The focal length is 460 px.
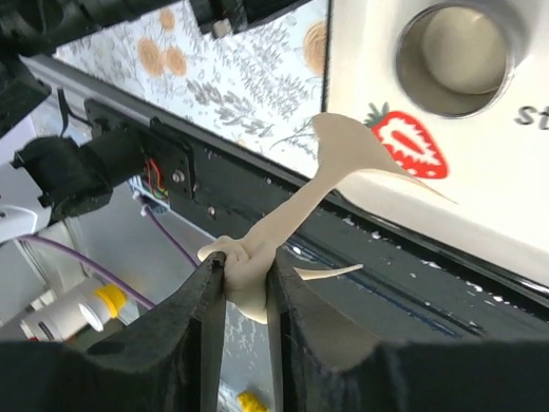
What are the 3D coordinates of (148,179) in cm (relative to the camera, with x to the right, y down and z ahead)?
(-16.4, -3.5, 58.2)

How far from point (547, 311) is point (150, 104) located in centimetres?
42.2

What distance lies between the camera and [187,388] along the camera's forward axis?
0.231 feet

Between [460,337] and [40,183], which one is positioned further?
[40,183]

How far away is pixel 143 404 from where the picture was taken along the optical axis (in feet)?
0.163

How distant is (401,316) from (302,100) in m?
0.207

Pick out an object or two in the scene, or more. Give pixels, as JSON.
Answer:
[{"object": "small metal ring cutter", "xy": [459, 42]}]

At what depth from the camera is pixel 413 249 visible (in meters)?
0.365

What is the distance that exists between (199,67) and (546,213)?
30.3cm

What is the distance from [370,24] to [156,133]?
0.970 feet

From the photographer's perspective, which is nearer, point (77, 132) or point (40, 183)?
point (40, 183)

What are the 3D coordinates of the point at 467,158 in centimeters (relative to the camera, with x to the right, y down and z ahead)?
(12.3, -3.0, 29.8)

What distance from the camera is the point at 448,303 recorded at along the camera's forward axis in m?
0.369

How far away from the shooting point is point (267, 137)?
40.9cm

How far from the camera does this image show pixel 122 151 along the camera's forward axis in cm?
51.4

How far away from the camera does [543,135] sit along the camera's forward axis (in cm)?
26.3

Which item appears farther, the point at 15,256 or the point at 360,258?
the point at 15,256

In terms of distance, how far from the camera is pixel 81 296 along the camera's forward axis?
89.6 centimetres
